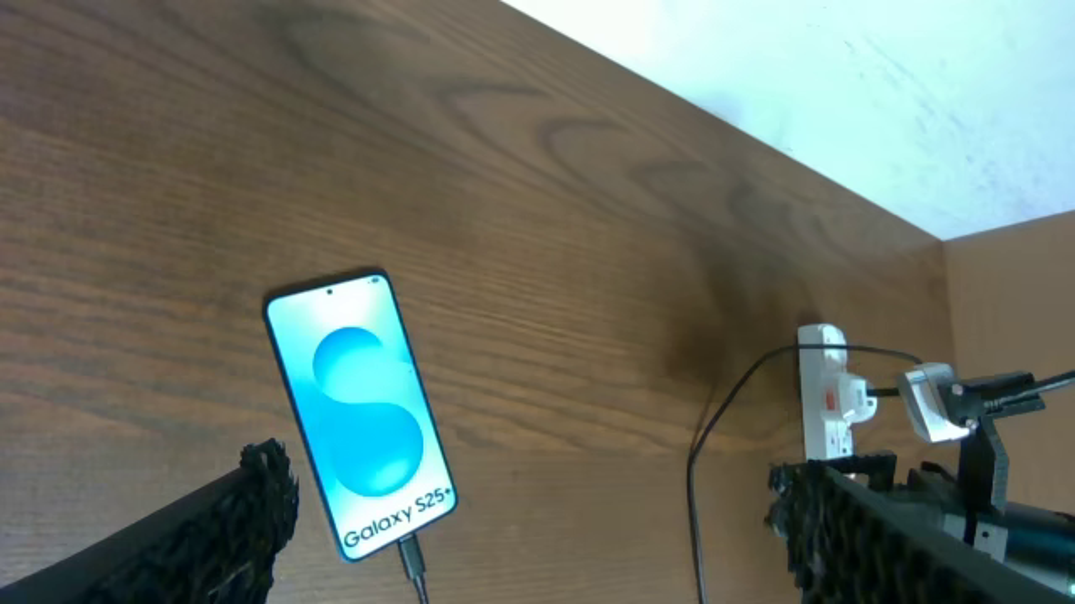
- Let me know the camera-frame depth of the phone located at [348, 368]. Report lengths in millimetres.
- 319 mm.
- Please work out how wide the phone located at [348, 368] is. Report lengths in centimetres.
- 7.3 cm.
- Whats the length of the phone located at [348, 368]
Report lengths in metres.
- 0.157 m.
